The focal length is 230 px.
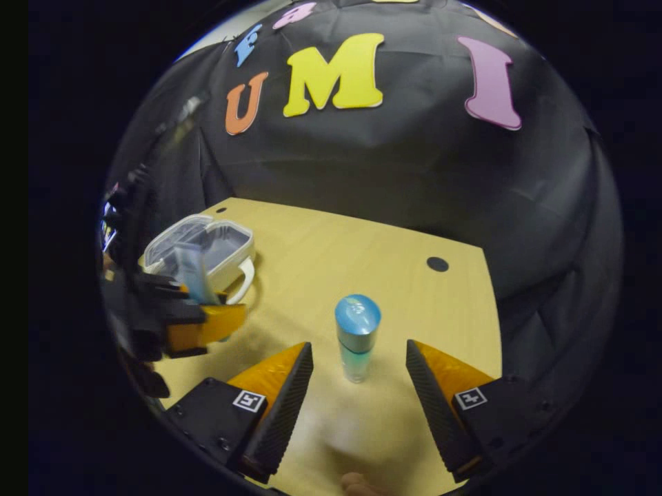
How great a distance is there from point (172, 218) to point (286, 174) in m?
0.546

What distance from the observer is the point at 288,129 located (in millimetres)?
639

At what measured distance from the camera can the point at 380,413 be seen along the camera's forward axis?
0.694ft

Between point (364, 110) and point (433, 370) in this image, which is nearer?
point (433, 370)

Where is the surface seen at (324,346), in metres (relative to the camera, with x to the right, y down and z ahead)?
(-0.013, 0.169, 0.314)

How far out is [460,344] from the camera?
29.4 centimetres

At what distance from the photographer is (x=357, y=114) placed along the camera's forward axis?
52.2cm

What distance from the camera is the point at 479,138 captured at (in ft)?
1.373

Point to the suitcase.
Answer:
(204, 246)

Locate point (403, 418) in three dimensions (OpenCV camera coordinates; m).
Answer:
(0.087, 0.251, 0.200)

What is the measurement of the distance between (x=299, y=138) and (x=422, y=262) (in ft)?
1.841

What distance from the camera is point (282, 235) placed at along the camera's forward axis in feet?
2.023

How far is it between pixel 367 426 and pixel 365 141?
700 mm

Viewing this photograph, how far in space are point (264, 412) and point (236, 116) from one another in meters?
0.966

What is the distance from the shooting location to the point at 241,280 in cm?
44.1

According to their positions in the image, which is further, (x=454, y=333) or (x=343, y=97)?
(x=343, y=97)

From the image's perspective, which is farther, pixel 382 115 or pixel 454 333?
pixel 382 115

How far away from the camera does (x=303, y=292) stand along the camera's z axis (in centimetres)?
42.0
